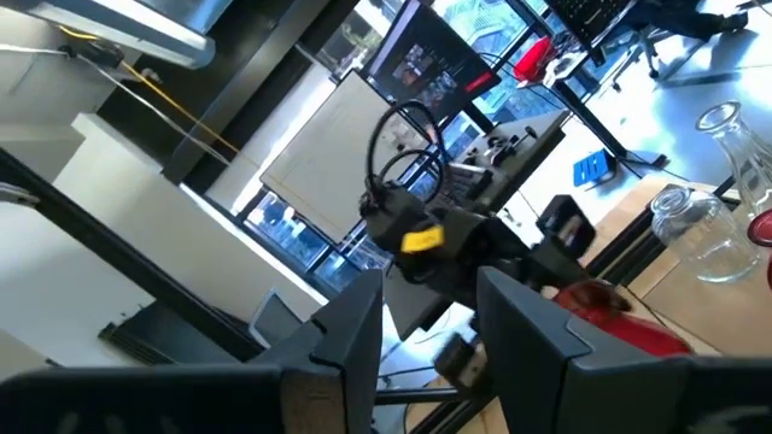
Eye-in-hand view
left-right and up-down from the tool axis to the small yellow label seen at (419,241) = 1.1 cm right; 8.1 cm down
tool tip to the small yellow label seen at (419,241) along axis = 20.9 cm
